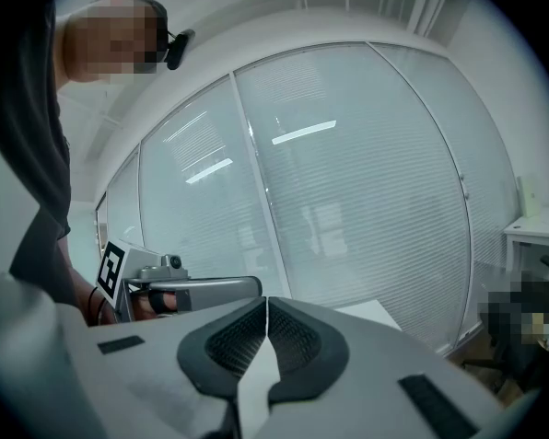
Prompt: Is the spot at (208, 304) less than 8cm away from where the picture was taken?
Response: No.

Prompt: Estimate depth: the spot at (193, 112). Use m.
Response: 0.776m.

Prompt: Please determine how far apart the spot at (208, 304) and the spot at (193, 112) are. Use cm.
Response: 119.9cm.

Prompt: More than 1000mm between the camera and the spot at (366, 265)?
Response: No.

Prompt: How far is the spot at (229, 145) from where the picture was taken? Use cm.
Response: 69.1cm.

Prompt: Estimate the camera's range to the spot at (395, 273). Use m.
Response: 0.491m.

